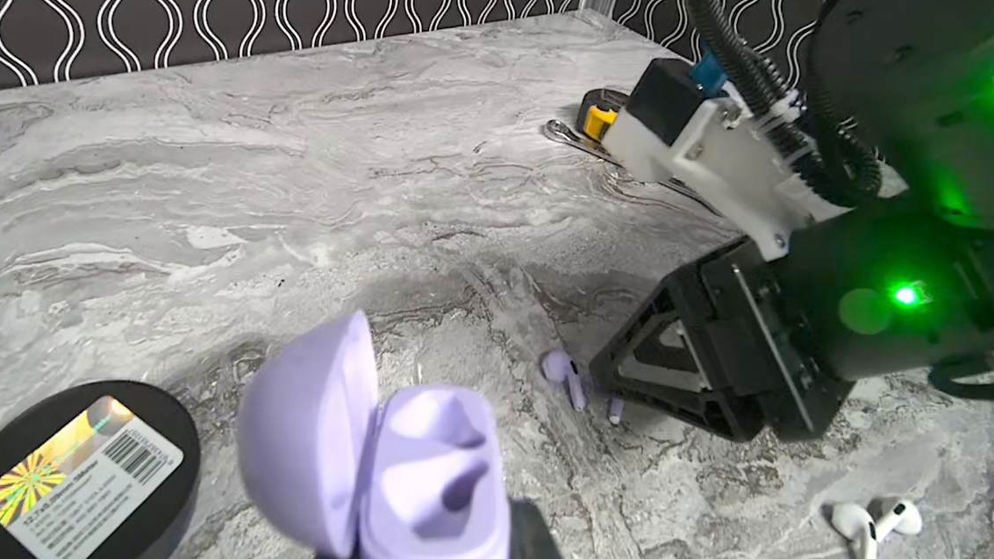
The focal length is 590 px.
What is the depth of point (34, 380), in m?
0.279
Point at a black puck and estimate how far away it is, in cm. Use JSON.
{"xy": [74, 505], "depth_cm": 22.1}
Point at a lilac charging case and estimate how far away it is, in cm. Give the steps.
Location: (383, 480)
Endpoints: (328, 556), (495, 435)
Apparent size = sqrt((495 - 328)^2 + (556 - 435)^2) = 206 px
Physical size ≈ 2.6 cm
Depth = focal length * physical size / apparent size = 590 * 2.6 / 206 = 7.4 cm
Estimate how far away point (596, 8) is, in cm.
91.2
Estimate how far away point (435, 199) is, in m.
0.448
